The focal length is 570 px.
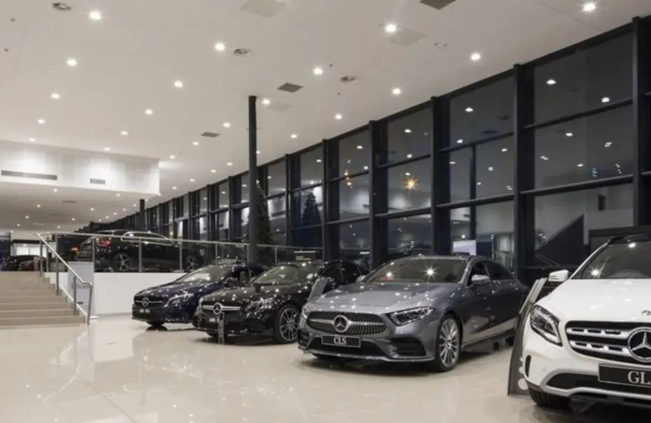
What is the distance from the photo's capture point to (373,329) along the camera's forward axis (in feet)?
17.2

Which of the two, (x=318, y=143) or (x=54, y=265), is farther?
(x=318, y=143)

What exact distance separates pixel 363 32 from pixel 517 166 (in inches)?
154

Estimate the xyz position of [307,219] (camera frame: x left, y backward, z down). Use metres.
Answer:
(0.55, -17.10, 0.20)

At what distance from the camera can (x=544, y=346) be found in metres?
3.55

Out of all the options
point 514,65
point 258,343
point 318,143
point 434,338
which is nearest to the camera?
point 434,338

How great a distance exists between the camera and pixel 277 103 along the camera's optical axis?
12.7m

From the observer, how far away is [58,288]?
12.1m

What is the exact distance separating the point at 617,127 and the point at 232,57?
21.6 ft

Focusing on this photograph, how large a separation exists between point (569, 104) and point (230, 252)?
8569mm

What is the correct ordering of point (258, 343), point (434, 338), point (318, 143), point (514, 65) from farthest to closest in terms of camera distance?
point (318, 143), point (514, 65), point (258, 343), point (434, 338)

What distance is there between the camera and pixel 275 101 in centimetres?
1257

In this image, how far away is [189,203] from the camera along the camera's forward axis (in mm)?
25876

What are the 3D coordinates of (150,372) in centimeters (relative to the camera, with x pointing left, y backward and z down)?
(170, -557, 155)

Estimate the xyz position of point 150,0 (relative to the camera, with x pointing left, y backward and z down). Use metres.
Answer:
(2.45, -7.73, -2.95)

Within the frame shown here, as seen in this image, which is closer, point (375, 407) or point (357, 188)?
point (375, 407)

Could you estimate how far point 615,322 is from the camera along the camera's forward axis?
326 centimetres

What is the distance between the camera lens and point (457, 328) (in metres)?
5.81

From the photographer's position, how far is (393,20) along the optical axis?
8556 mm

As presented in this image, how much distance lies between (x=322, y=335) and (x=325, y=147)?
11.3m

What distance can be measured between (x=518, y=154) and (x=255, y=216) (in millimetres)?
5639

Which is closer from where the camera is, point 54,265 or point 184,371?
point 184,371

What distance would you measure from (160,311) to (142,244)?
4.10m
